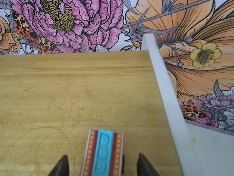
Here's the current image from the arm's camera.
the blue-topped pink truck near (102,151) offset from fingertips - Right: 0.0 inches / up: 0.6 inches / back: 0.2 inches.
